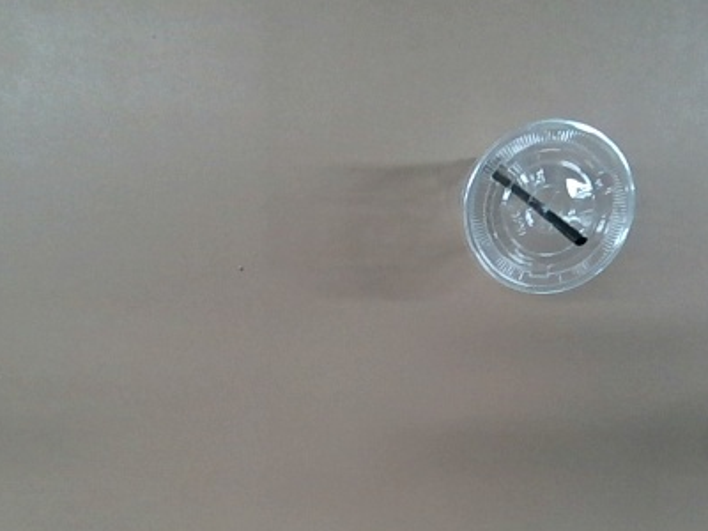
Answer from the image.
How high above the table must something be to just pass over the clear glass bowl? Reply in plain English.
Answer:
It reaches 17.2 centimetres.
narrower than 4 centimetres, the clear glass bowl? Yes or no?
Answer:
No
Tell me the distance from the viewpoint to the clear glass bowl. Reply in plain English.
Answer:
It's 39.3 centimetres away.
